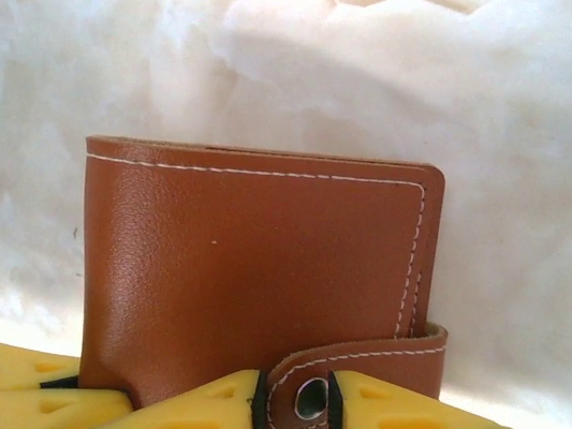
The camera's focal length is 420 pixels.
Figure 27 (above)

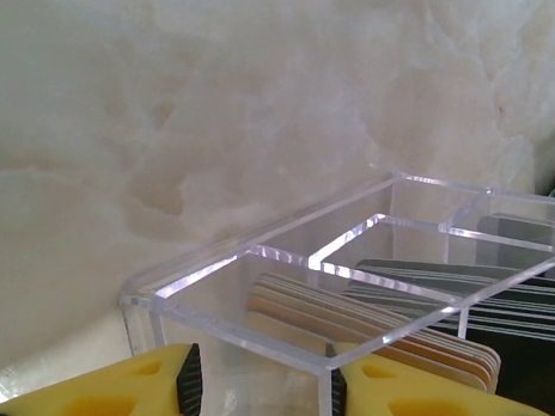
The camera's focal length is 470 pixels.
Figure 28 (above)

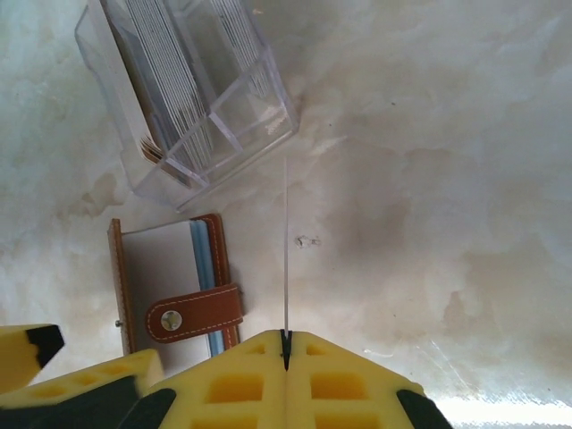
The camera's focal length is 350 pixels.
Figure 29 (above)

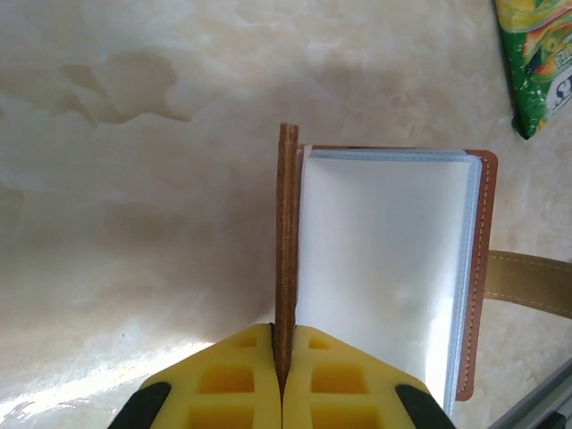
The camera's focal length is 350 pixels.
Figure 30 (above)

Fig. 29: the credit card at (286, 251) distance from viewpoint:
7 inches
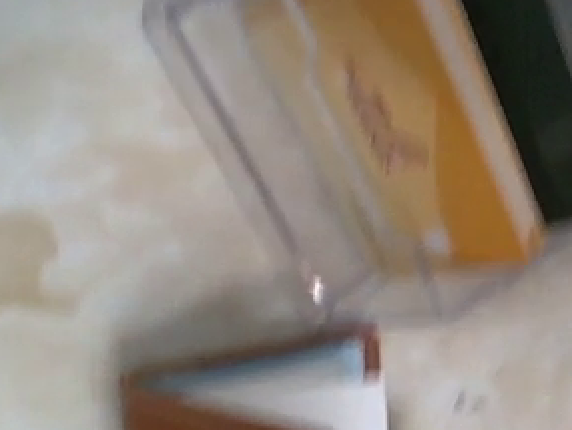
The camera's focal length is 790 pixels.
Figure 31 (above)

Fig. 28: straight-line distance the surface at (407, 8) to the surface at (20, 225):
5 inches
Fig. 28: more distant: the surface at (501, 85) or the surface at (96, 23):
the surface at (501, 85)
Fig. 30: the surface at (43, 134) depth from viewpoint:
5 inches
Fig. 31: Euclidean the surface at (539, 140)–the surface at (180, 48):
4 inches
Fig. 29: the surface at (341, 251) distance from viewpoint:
7 inches
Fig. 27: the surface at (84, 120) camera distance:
6 inches
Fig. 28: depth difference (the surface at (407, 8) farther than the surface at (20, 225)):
2 inches
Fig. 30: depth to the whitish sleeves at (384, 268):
5 inches
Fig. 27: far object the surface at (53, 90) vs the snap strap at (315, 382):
the surface at (53, 90)
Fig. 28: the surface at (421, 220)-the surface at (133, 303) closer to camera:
the surface at (133, 303)
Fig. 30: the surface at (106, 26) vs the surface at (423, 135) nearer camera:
the surface at (106, 26)
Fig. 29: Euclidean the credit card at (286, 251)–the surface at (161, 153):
3 inches
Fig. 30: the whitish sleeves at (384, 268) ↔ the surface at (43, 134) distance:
5 inches
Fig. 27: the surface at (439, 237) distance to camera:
4 inches
